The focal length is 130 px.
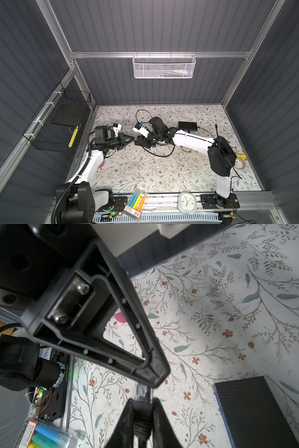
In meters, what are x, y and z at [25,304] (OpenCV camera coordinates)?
(-0.072, -0.017, 0.070)

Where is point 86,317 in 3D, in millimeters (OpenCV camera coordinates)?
(-42, -12, 82)

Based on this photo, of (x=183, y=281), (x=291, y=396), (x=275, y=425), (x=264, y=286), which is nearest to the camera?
(x=275, y=425)

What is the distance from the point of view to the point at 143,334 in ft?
0.247

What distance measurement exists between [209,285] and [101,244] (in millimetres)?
312

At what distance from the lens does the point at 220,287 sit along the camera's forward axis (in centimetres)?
30.1

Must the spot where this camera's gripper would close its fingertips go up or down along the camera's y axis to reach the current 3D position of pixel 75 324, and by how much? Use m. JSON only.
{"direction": "up", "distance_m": 0.055}

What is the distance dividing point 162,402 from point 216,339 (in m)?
0.153

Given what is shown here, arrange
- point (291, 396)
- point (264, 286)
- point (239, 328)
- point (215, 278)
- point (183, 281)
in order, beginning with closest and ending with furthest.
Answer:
point (291, 396), point (239, 328), point (264, 286), point (215, 278), point (183, 281)

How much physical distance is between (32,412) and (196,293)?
50.1cm

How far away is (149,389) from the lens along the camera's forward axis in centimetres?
8.5

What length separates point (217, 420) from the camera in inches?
7.97

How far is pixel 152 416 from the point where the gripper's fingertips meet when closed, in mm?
16

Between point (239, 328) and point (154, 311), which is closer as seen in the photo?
point (239, 328)

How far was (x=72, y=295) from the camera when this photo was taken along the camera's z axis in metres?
0.069

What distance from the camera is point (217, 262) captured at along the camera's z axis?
1.103 feet

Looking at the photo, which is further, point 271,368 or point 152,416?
point 271,368

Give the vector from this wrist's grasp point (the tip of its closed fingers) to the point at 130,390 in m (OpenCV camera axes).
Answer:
(-0.035, 0.057, 0.170)

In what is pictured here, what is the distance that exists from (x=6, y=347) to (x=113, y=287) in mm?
299

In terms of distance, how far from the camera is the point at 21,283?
0.198 feet

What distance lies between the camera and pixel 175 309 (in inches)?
12.39

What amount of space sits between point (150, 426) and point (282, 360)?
24.6 cm

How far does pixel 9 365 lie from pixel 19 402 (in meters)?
0.214

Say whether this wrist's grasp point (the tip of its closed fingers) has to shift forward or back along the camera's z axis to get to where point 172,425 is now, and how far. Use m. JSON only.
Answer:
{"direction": "forward", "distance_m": 0.122}

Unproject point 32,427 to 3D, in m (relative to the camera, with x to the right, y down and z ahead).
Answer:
(-0.257, 0.188, 0.268)

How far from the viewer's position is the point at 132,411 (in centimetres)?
7.9
